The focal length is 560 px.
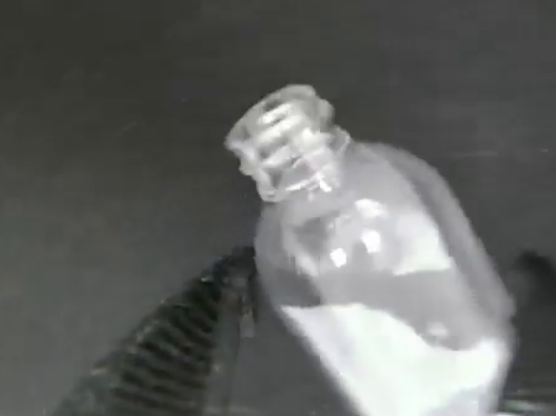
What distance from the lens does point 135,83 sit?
119 mm

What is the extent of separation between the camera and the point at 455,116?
0.124 m

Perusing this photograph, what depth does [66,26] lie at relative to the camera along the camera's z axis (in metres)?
0.112

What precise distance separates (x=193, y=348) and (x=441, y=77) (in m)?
0.075

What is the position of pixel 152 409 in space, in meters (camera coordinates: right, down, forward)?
(-0.019, 0.031, 0.089)

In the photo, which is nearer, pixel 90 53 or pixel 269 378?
pixel 90 53

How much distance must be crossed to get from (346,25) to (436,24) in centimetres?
1.9

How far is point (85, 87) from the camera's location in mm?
119

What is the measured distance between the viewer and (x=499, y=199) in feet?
0.447

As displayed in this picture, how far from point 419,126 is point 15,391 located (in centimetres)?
13.6

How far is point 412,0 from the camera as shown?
11.0cm

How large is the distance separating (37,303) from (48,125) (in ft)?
0.171

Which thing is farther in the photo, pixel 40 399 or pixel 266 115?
pixel 40 399

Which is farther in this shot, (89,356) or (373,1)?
(89,356)

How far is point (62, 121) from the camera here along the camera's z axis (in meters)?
0.123

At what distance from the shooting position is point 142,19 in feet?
0.366

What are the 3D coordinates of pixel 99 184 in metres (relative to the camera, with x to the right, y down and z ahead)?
(-0.041, -0.005, 0.132)
